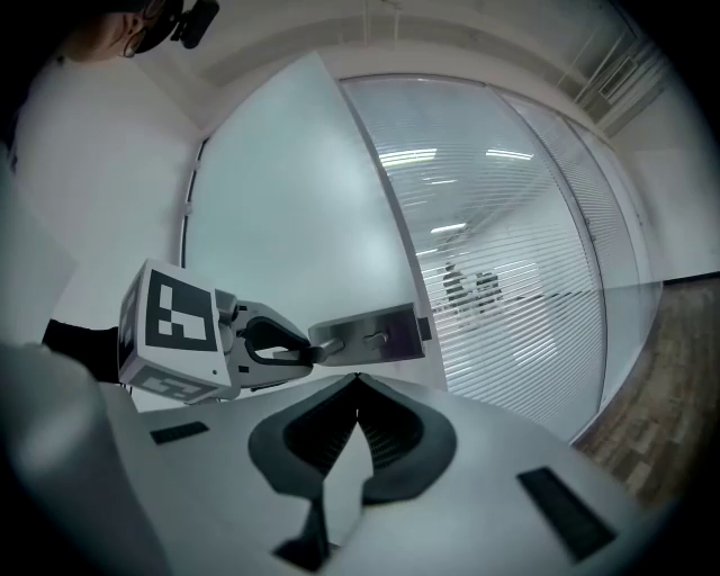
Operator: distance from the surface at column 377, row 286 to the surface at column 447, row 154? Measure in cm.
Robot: Best guess: 58.3 cm.
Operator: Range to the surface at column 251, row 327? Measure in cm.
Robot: About 16.0 cm from the camera.
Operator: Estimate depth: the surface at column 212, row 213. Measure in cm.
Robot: 55.5 cm.
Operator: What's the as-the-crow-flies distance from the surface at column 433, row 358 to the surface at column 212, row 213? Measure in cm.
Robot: My estimate is 100.0 cm.
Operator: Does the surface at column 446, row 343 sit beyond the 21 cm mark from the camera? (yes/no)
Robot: Yes
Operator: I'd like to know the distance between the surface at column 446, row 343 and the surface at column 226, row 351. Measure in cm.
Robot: 50.5 cm or so.
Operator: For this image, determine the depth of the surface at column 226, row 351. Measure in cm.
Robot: Maybe 11.3 cm.
